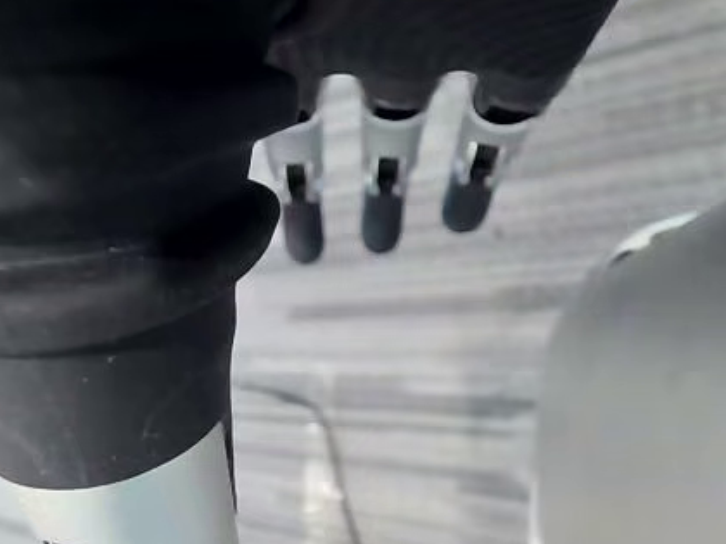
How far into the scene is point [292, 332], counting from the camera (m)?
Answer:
0.691 m
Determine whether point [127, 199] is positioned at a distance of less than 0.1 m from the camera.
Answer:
Yes
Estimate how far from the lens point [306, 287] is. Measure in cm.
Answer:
68.3 cm
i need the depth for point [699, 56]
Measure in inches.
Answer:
18.9 in
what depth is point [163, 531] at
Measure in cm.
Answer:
6.9 cm
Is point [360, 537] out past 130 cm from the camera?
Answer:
No
